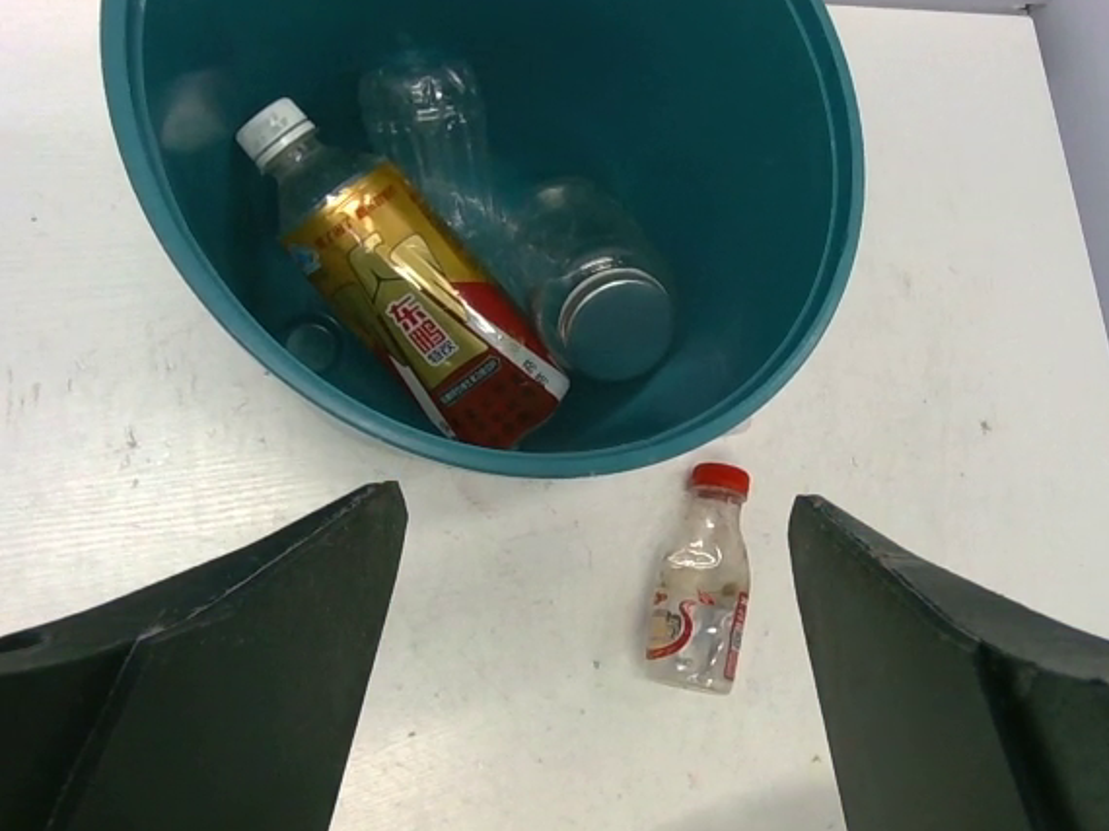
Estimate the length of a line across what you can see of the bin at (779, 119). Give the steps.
Real size: about 23.0 cm
Edge pixels: (144, 211), (862, 211)
Size in the image = 862 - 144 = 718 px
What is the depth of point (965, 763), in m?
0.07
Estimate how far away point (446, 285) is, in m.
0.34
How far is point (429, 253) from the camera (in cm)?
33.5
